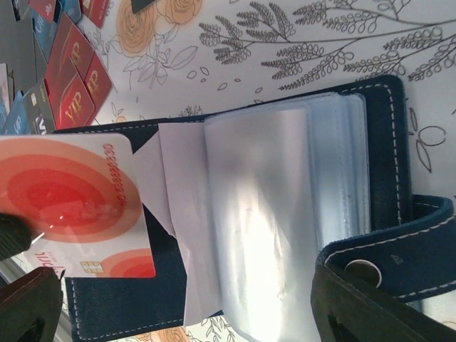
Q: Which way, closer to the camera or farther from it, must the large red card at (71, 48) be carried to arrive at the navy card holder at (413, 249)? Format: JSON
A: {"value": "closer"}
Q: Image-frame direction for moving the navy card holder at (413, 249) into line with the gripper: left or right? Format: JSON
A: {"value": "left"}
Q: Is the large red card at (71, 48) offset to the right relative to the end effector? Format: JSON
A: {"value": false}
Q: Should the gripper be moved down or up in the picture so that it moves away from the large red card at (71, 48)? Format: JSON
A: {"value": "down"}
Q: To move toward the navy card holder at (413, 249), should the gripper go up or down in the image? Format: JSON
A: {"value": "up"}
